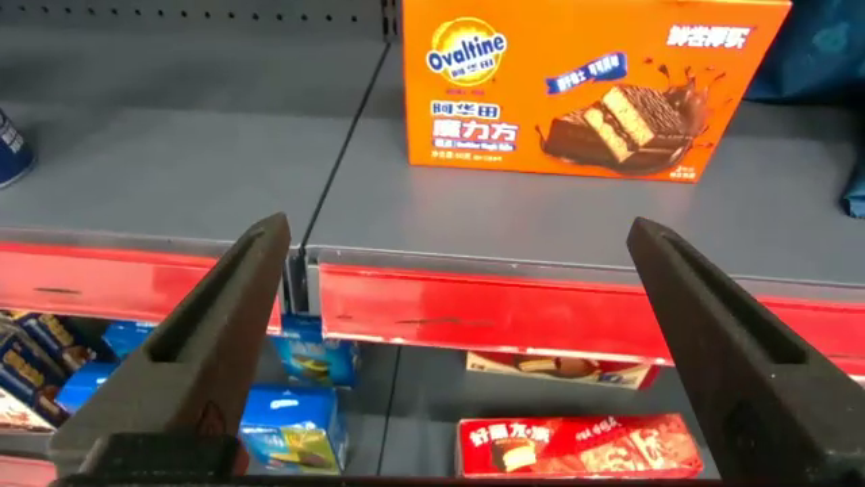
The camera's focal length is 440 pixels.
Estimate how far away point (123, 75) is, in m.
0.384
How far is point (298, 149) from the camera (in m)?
0.301
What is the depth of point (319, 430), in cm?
47.0
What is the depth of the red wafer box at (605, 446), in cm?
46.8
